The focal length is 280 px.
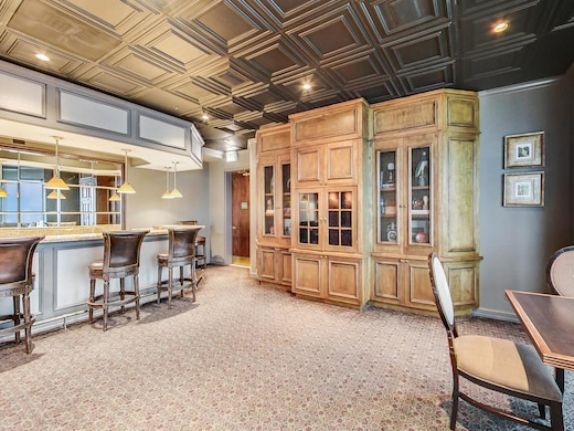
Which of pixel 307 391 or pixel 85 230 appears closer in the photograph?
pixel 307 391

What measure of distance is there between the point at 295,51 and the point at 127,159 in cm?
458

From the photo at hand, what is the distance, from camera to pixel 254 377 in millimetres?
2279

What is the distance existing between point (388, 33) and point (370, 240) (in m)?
2.47

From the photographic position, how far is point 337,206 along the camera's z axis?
3956mm

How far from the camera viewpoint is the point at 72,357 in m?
2.71

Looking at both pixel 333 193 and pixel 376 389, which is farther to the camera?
pixel 333 193

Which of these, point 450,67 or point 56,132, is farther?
point 56,132

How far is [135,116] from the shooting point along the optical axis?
4126 mm

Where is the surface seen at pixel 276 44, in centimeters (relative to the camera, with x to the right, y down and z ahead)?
(-9, -162, 265)

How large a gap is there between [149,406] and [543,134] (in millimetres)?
4694

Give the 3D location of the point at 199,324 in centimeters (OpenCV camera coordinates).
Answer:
(-103, 130, 341)

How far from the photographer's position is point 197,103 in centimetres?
409

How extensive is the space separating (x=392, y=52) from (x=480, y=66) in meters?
1.07

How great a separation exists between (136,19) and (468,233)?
4.16 metres

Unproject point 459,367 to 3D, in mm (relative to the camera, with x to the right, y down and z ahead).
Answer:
(1031, 900, 1597)

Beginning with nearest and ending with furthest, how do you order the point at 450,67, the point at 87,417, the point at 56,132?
the point at 87,417 < the point at 450,67 < the point at 56,132

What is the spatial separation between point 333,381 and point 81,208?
20.2ft

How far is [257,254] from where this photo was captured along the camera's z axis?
5252 mm

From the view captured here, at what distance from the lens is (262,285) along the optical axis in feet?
17.0

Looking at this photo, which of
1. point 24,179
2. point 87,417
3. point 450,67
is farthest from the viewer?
point 24,179

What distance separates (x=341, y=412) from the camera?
1835 mm

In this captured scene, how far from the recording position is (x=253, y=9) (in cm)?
220
